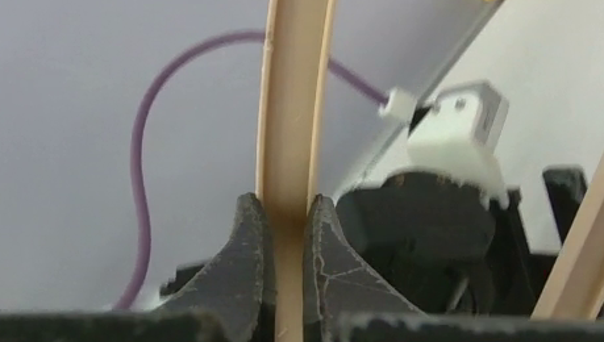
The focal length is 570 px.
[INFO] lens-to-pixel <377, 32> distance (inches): 27.5
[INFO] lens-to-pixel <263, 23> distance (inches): 24.4
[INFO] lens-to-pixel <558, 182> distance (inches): 12.8
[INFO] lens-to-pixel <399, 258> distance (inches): 9.8
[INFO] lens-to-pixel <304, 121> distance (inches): 5.3
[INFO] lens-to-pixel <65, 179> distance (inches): 23.3
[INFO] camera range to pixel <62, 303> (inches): 25.7
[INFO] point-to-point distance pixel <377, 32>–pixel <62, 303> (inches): 19.3
